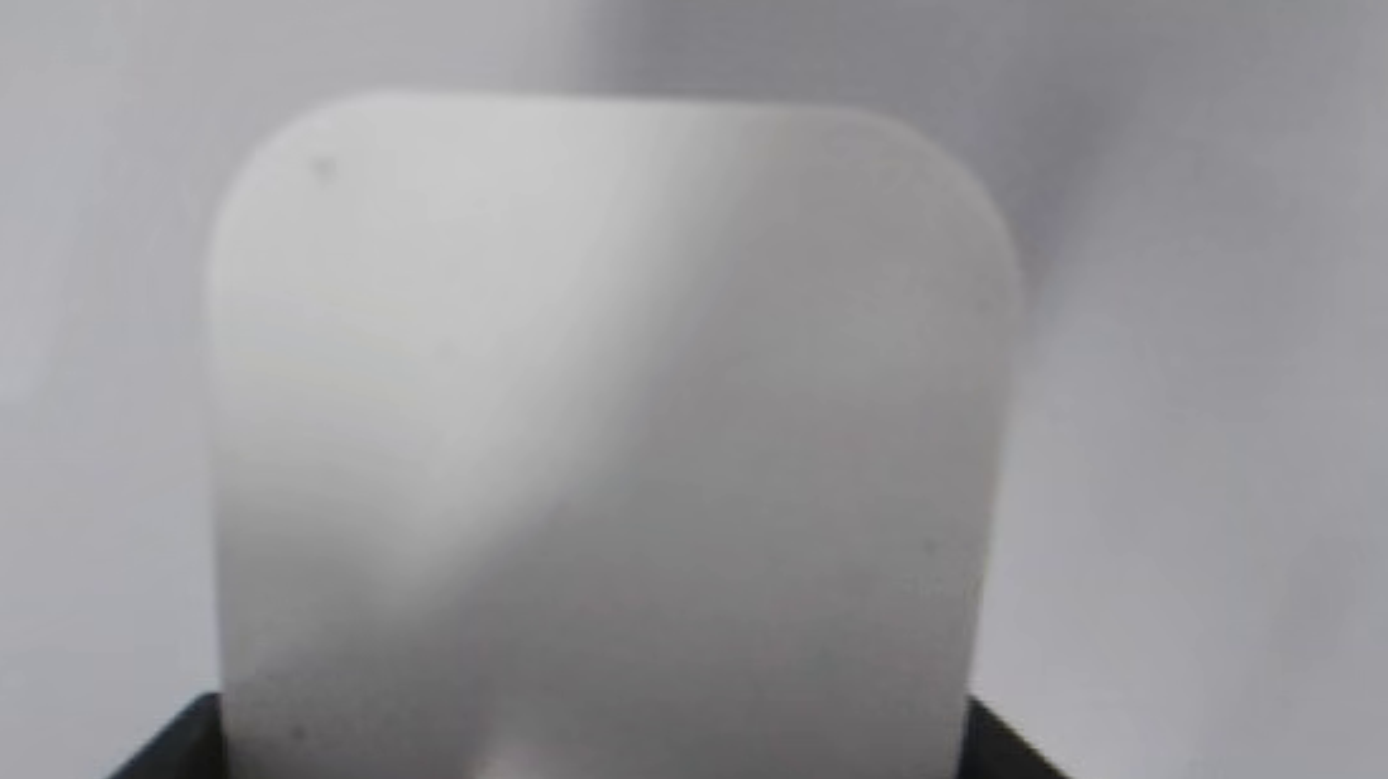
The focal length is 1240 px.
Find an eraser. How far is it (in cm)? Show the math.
Position in the image: (605, 529)
Edges: (221, 627), (974, 627)
Span in the image = 974 - 221 = 753 px
Physical span ~ 6.2 cm
Depth = focal length * physical span / span in the image = 1240 * 6.2 / 753 = 10.2 cm
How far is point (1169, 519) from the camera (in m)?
0.226
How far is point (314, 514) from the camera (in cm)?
10.0
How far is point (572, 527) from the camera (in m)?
0.099
